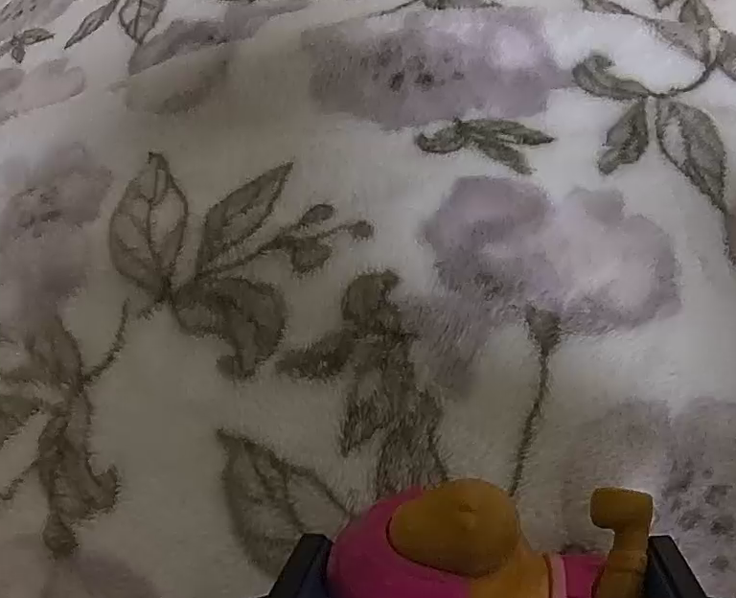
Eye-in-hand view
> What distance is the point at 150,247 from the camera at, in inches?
6.2 in
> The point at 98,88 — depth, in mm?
182 mm
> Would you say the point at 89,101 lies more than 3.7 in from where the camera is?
yes
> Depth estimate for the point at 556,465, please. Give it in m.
0.125 m
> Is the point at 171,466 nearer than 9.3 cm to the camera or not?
no
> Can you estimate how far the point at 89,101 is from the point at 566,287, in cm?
16.6 cm
